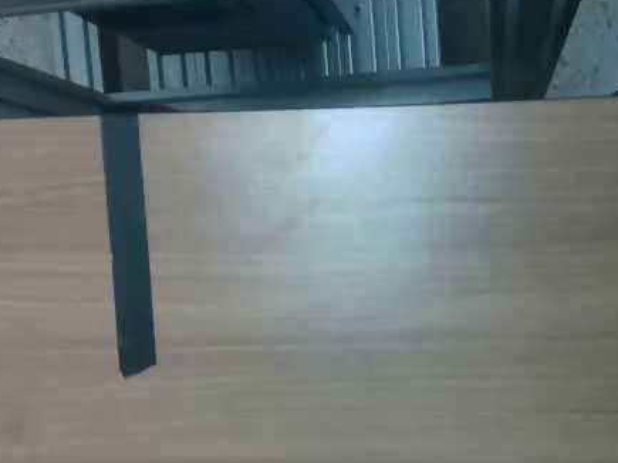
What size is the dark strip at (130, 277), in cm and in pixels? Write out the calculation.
Actual size ≈ 15.4 cm
Edges: (119, 116), (138, 372)
Apparent size = √((138 − 119)² + (372 − 116)²) = 257 px
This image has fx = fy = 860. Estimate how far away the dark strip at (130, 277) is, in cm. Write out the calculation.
Distance = focal length × actual size / apparent size = 860 × 15.4 / 257 = 51.5 cm
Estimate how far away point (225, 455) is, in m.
0.54
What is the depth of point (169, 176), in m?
0.52
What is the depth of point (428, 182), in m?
0.51
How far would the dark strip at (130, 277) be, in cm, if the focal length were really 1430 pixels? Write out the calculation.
Distance = focal length × actual size / apparent size = 1430 × 15.4 / 257 = 85.7 cm
